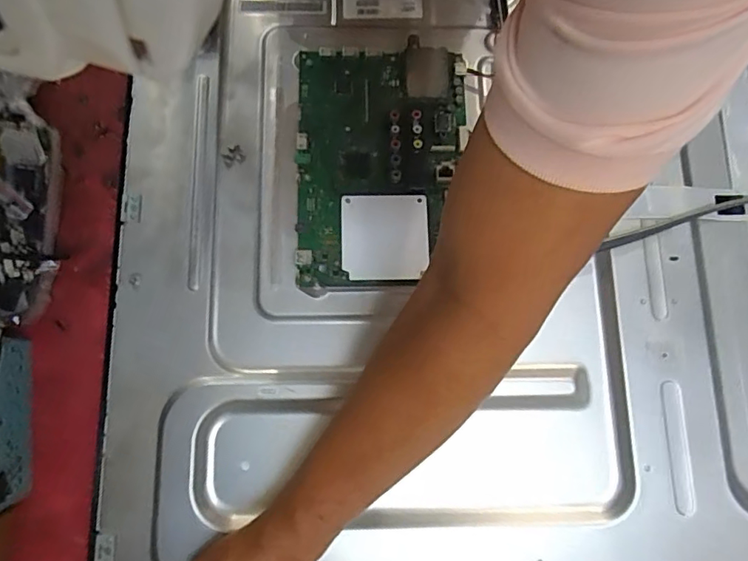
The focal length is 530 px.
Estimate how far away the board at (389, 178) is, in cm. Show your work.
Endpoints: (411, 37), (410, 281)
Actual size: about 21.9 cm
Size in the image = sqrt((411 - 410)^2 + (281 - 37)^2) = 244 px
Depth = focal length * actual size / size in the image = 530 * 21.9 / 244 = 47.6 cm
